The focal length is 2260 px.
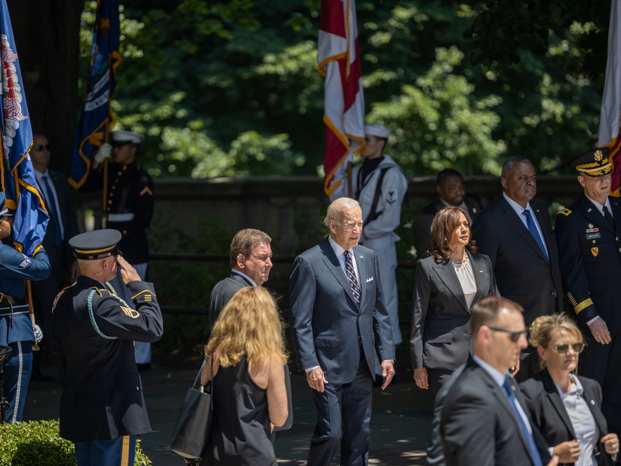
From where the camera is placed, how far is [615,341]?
51.0 feet

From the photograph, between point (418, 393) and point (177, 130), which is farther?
point (177, 130)

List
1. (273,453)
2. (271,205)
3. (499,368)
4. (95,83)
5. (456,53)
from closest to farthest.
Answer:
(499,368) < (273,453) < (95,83) < (271,205) < (456,53)

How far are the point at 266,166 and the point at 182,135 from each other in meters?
2.19

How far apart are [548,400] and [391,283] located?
11.5 metres

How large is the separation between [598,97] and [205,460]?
40046mm

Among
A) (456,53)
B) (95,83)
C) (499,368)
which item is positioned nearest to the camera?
(499,368)

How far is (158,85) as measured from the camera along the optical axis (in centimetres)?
4963

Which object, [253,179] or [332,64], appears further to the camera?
[253,179]

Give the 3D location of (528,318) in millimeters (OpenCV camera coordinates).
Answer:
(1447, 572, 15043)

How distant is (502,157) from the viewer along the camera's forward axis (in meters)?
47.7

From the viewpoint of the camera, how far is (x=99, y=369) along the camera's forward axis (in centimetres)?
1210

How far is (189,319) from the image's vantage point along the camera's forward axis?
25.6 metres

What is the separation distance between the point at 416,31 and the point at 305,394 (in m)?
28.9

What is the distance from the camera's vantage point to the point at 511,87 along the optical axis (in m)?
49.7

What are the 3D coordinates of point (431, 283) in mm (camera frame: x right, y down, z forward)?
(756, 317, 14084)

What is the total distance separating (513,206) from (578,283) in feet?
2.22

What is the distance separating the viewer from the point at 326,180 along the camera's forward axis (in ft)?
69.1

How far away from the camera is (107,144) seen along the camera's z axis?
2352 cm

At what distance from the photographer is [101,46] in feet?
77.9

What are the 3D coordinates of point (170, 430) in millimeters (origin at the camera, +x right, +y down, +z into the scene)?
(-1109, 1569, 17972)

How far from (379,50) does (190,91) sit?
4507 millimetres

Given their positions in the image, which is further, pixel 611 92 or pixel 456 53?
pixel 456 53
